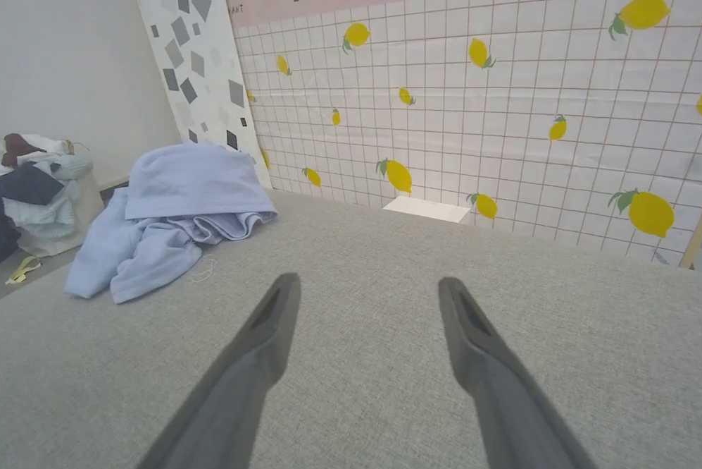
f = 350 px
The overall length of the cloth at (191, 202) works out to 9.0 inches.
